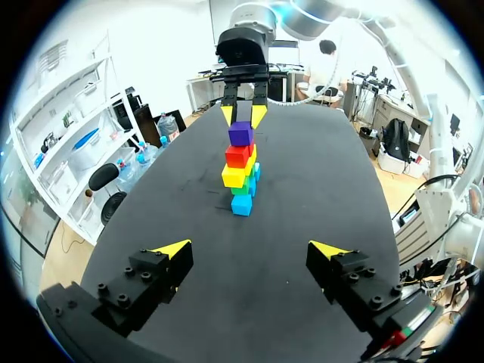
The width of the yellow cube at 232,175 is 1.4 inches.
Of the red cube at 237,155 and the blue cube at 240,202, the more distant from the viewpoint is the blue cube.
